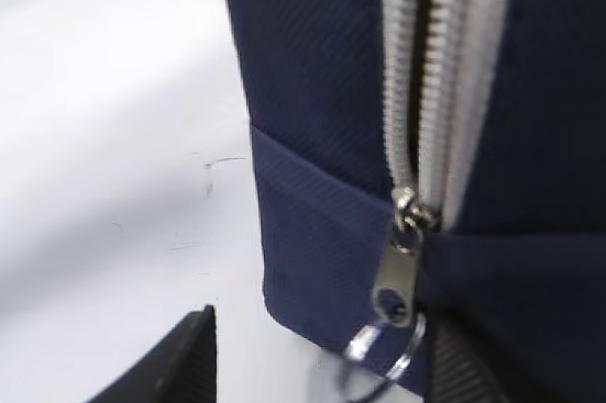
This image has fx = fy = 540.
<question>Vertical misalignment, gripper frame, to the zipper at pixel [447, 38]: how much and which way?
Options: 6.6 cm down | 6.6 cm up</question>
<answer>6.6 cm up</answer>
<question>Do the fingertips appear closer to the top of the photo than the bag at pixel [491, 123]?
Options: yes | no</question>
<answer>no</answer>
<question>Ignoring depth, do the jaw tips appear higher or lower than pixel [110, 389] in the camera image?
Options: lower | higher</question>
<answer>higher</answer>
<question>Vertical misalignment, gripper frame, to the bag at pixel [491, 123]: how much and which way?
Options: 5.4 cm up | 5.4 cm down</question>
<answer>5.4 cm up</answer>
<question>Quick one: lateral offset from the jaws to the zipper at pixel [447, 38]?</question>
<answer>1.8 cm to the right</answer>
